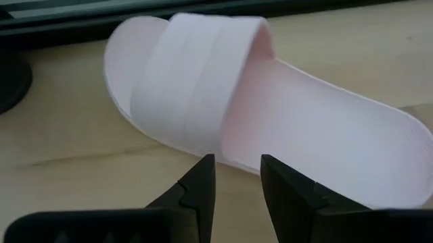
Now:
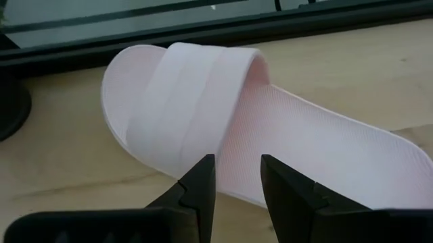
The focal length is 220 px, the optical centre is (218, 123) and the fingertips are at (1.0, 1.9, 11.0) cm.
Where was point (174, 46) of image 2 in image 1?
[176, 18]
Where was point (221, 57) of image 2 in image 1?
[225, 28]
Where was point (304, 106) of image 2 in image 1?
[309, 82]
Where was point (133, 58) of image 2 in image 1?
[135, 30]
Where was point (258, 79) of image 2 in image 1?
[262, 52]
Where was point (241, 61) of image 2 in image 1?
[245, 32]
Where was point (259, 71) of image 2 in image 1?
[263, 43]
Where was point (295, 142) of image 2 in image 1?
[299, 115]
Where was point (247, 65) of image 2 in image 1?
[252, 37]
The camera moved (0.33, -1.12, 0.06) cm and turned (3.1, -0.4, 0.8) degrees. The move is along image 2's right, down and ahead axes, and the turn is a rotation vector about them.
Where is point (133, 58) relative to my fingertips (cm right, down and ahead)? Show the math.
Match in image 1: (135, 30)
Lens distortion: small
With the camera's turn undone = (135, 30) rotated by (-3.1, 0.4, -0.8) degrees = (137, 45)
Parallax in y = 45 - 58 = -13 px
Pixels from centre = 45 - 123 = -78 px
Depth = (focal length * move down - pixels from centre * move ahead) / parallax = (220 * (-1.12) - (-78) * 0.06) / (-13) = (-246.4 - (-4.68)) / (-13) = -241.72 / (-13) = 18.6 cm
Right of the camera = (x - centre x) * depth / focal length = (133 - 218) * 18.6 / 220 = -7.2 cm
Down from the camera = (y - centre y) * depth / focal length = (58 - 123) * 18.6 / 220 = -5.5 cm
From the fingertips = (right, down, depth) - fingertips = (-7.2, -5.5, 18.6) - (1.0, 1.9, 11.0) = (-8.2, -7.4, 7.6) cm
Between the fingers? no
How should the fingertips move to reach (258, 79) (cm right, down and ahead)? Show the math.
Match in image 1: (262, 52)
Lens distortion: small
With the camera's turn undone = (262, 52) rotated by (-3.1, 0.4, -0.8) degrees = (262, 64)
Parallax in y = 64 - 79 = -15 px
Pixels from centre = 64 - 123 = -59 px
Depth = (focal length * move down - pixels from centre * move ahead) / parallax = (220 * (-1.12) - (-59) * 0.06) / (-15) = (-246.4 - (-3.54)) / (-15) = -242.86 / (-15) = 16.2 cm
Right of the camera = (x - centre x) * depth / focal length = (258 - 218) * 16.2 / 220 = 2.9 cm
Down from the camera = (y - centre y) * depth / focal length = (79 - 123) * 16.2 / 220 = -3.2 cm
From the fingertips = (right, down, depth) - fingertips = (2.9, -3.2, 16.2) - (1.0, 1.9, 11.0) = (1.9, -5.1, 5.2) cm
Between the fingers? no
